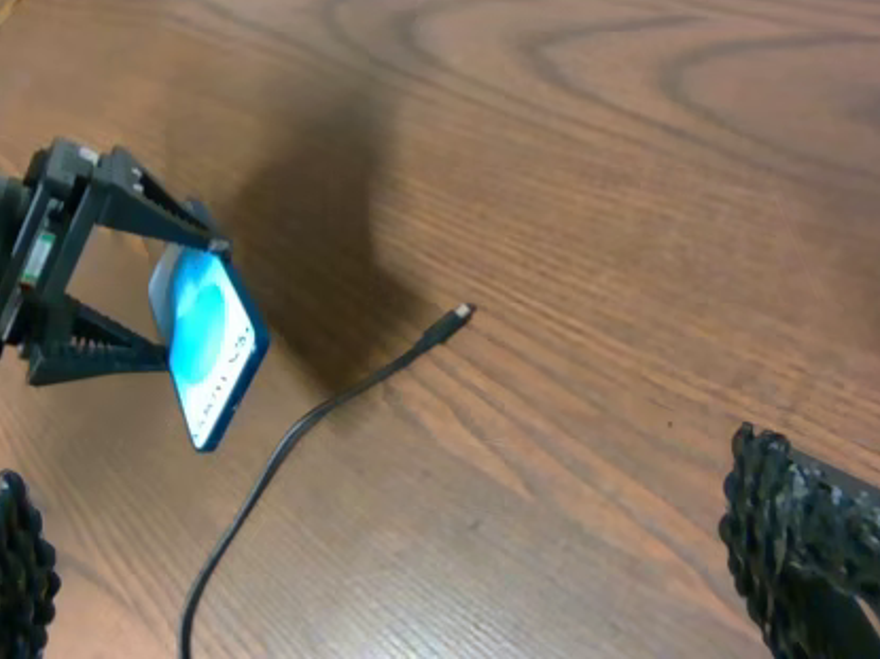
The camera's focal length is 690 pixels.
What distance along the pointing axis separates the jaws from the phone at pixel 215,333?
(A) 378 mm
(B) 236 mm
B
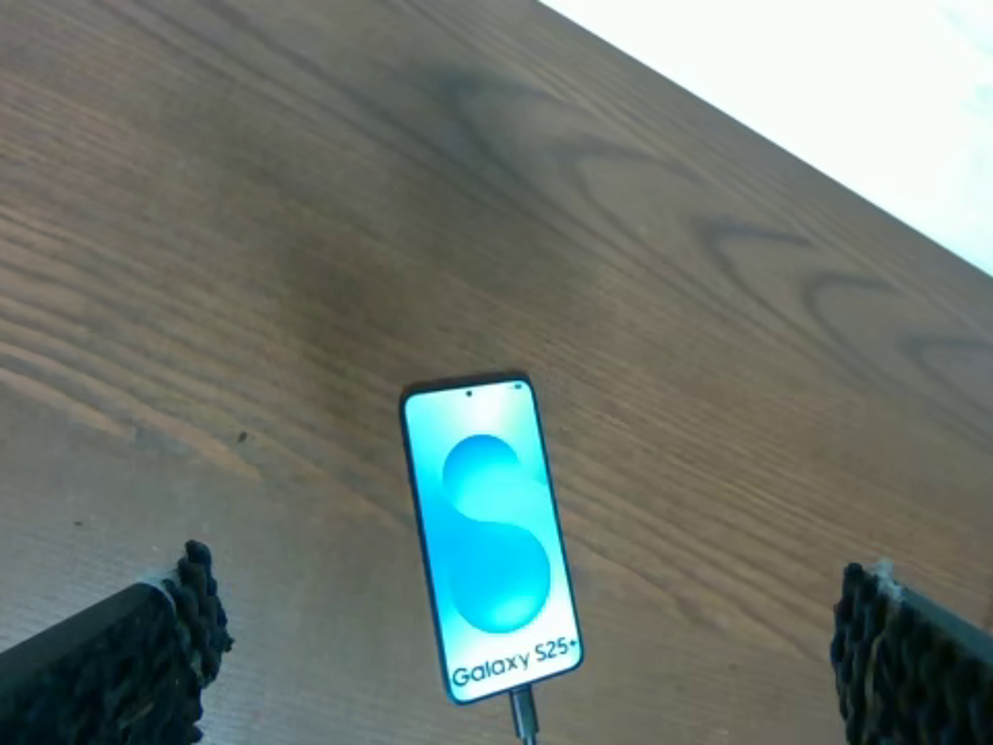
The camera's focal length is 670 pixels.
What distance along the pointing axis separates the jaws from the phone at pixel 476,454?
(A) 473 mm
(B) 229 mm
B
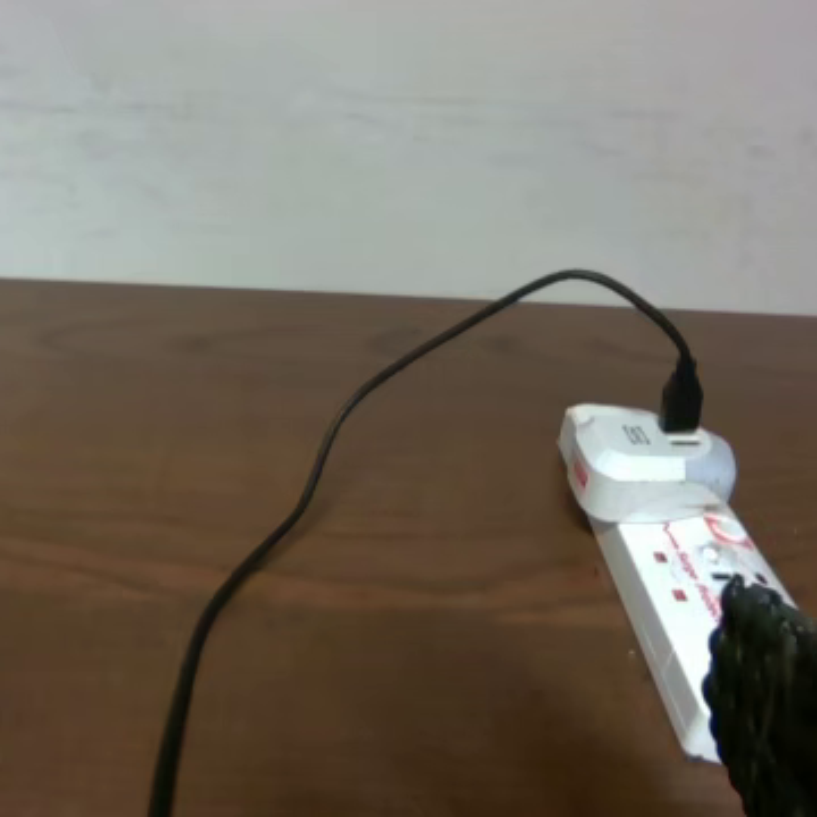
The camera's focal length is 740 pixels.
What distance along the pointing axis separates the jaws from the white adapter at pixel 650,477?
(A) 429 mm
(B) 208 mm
B
